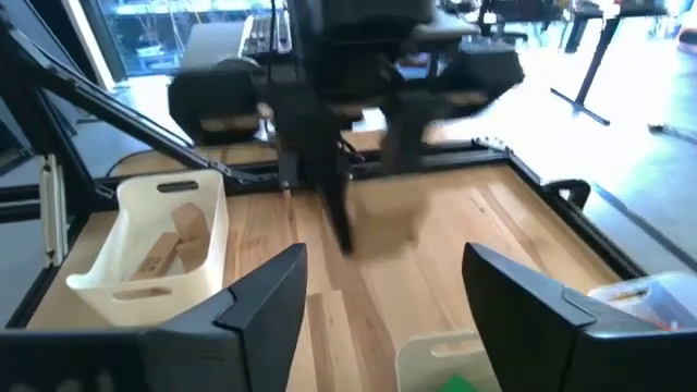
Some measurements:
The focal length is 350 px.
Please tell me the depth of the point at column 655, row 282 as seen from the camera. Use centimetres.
~38.2 centimetres.
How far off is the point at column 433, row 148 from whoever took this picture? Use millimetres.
~684 millimetres.
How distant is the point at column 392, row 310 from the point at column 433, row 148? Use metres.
~0.366 metres.
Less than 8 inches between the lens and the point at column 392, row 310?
No.
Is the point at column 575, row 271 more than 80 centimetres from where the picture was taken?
No.
